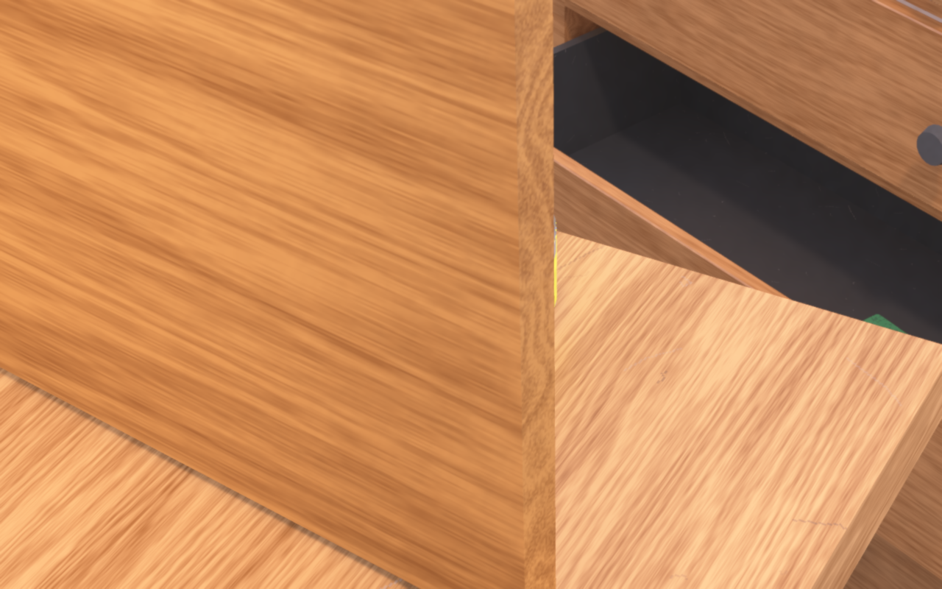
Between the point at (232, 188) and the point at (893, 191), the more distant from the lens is the point at (893, 191).
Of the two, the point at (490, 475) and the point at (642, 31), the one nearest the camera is the point at (490, 475).
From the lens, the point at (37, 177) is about 59.1 centimetres away.
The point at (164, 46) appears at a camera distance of 52.5 centimetres.
